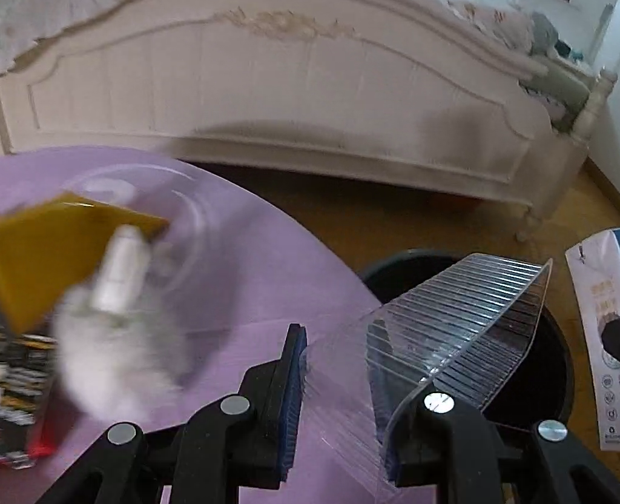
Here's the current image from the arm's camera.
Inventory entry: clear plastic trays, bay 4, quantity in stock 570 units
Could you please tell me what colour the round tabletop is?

The round tabletop is purple.

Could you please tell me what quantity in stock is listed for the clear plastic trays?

The listed quantity in stock is 570 units.

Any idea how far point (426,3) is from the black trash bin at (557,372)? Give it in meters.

Roughly 0.775 m in a straight line.

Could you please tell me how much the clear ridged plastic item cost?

Can't tell from the photo.

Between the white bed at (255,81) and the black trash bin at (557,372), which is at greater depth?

Looks like the white bed.

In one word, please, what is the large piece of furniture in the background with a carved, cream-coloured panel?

Bed

